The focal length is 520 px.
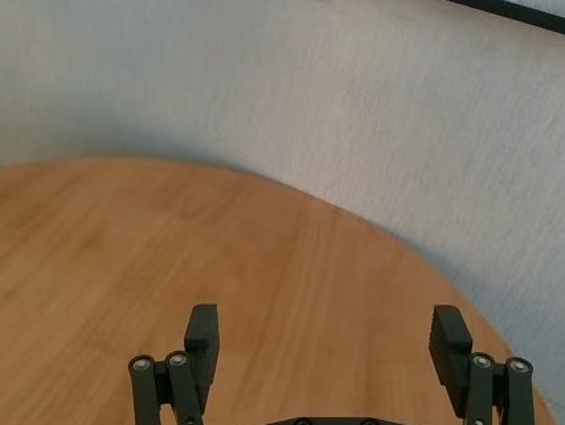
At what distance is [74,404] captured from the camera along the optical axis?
32.8 centimetres

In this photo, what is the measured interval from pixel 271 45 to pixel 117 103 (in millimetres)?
238

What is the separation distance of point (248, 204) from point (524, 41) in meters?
0.298

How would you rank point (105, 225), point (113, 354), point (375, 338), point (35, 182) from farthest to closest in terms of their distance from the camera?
point (35, 182), point (105, 225), point (375, 338), point (113, 354)

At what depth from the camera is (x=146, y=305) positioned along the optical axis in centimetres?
40.6

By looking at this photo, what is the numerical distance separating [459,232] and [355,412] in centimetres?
23.5

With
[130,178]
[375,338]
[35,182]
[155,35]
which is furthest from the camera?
[155,35]

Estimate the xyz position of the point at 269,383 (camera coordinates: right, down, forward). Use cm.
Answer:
(-0.9, 11.7, 36.7)

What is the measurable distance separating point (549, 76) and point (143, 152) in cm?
47.4

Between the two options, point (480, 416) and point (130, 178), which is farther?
point (130, 178)

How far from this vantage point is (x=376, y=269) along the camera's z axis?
493mm

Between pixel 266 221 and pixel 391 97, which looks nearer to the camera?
pixel 391 97

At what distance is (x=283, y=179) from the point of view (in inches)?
23.26

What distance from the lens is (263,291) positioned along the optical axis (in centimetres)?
44.2

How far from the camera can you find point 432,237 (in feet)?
1.759

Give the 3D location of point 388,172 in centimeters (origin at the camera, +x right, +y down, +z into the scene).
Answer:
(10.7, -4.1, 52.8)

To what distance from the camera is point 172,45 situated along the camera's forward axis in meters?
0.579

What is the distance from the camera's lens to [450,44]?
0.445 meters

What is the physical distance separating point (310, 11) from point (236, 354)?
0.320m

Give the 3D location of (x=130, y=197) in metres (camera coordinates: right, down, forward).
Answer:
(-0.150, -0.015, 0.516)

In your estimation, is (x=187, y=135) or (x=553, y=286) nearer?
(x=553, y=286)

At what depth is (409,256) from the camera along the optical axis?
0.520 metres

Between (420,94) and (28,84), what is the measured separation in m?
0.514
